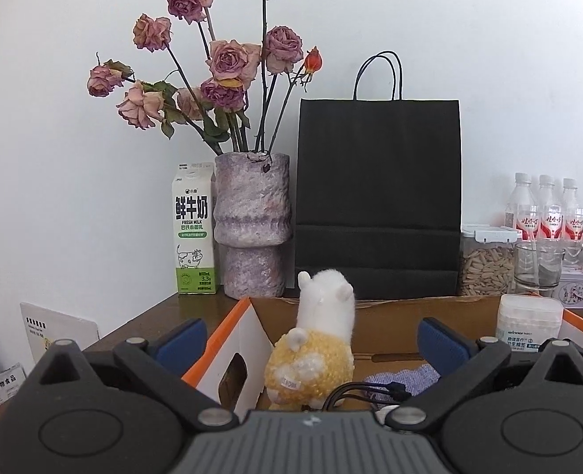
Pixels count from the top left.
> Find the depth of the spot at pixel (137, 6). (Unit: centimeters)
about 61.8 cm
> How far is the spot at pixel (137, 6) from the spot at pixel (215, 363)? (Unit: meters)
about 0.851 m
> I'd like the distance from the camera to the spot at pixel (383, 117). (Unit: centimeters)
about 46.5 cm
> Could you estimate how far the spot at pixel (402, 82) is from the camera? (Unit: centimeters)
about 53.3 cm
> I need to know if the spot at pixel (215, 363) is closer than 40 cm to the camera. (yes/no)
yes
